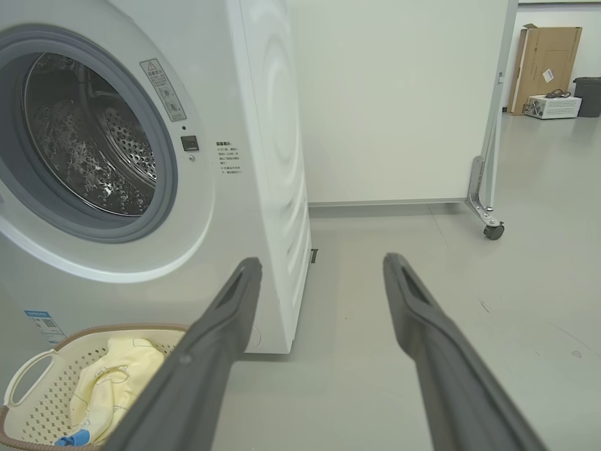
What depth would a depth sensor at the camera report for the spot at pixel [362, 414]? Measure in mm.
=> 545 mm
What depth would a depth sensor at the camera report for the spot at pixel [543, 22]? Measure in mm.
=> 2215 mm
What depth would a depth sensor at the camera report for the spot at pixel [401, 245]? Measure in mm.
=> 993 mm
What depth would a depth sensor at the camera report for the spot at pixel [551, 183]? Measure in mm.
=> 1287 mm
What depth would a depth sensor at the camera report for the spot at pixel [209, 326]? Measure in mm.
=> 81 mm
What depth would a depth sensor at the camera report for the spot at pixel [96, 42]? Measure in mm.
=> 403 mm
From this vantage point, how far off is the spot at pixel [420, 196]? Measure in mm.
=> 1120 mm
In three-dimensional space, how far apart are the spot at pixel [551, 183] and the spot at pixel [420, 196]? Measure in mm.
=> 695 mm
